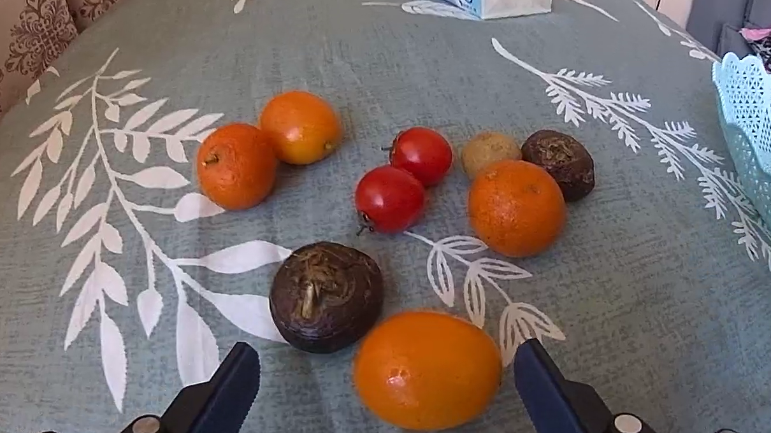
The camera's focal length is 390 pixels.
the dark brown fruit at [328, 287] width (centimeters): 3.8
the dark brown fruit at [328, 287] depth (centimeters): 12.6
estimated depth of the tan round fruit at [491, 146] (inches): 6.5
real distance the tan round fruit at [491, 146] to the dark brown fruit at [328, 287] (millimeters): 95
